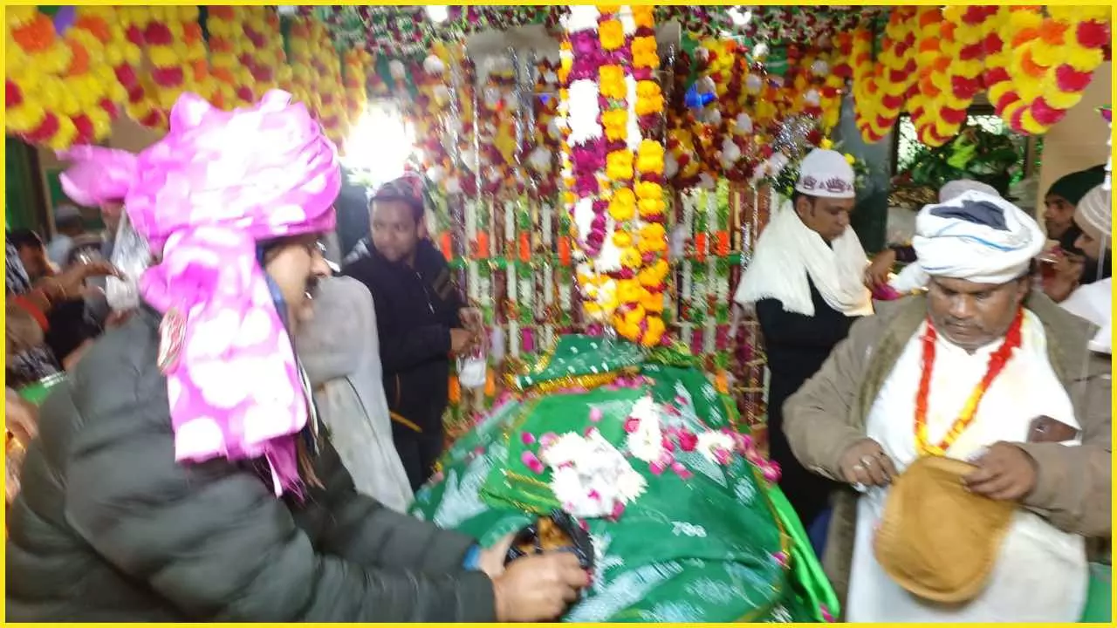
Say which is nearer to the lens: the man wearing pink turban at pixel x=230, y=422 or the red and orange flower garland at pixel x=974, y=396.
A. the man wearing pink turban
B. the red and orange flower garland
A

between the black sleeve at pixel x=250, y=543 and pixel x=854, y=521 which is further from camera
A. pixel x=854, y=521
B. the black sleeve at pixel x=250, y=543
A

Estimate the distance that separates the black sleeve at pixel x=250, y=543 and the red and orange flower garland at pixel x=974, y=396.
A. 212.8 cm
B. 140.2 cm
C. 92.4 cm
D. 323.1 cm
B

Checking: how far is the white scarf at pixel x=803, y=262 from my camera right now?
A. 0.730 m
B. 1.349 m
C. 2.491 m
C

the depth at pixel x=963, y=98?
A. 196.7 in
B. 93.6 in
B

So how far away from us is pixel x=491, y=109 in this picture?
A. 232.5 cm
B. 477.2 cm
A

